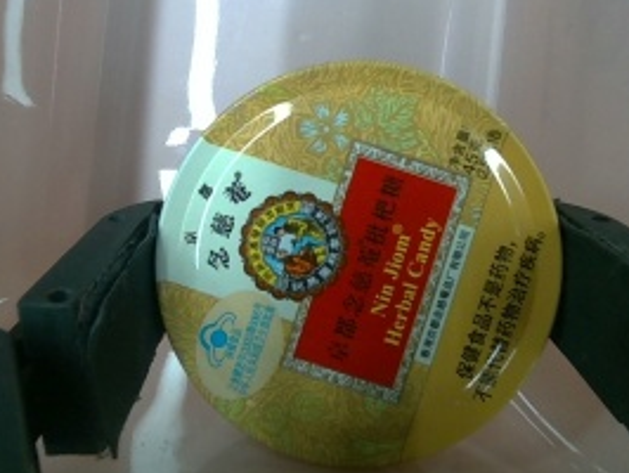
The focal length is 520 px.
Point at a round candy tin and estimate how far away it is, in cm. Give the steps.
Pixel: (360, 244)
Endpoints: (159, 263), (559, 263)
Size in the image = 559 - 159 = 400 px
Real size ≈ 6.6 cm
Distance from the camera = focal length · real size / size in the image = 520 · 6.6 / 400 = 8.6 cm
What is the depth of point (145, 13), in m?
0.194
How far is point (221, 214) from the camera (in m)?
0.084
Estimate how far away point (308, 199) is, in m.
0.083
